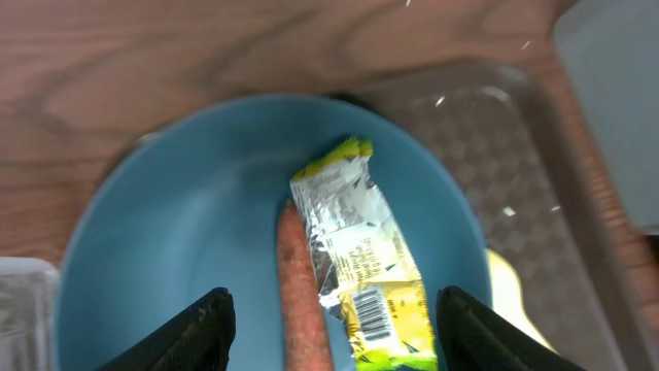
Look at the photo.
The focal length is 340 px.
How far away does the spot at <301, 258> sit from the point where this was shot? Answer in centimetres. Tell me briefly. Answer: The spot at <301, 258> is at a depth of 18.6 cm.
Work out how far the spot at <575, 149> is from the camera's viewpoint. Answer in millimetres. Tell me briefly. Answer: The spot at <575, 149> appears at a camera distance of 238 mm.
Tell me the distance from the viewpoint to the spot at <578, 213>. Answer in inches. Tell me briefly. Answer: The depth of the spot at <578, 213> is 8.9 in.
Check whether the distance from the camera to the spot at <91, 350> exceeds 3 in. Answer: Yes
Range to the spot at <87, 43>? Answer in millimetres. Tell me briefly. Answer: The depth of the spot at <87, 43> is 224 mm.
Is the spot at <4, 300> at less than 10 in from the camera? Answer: Yes
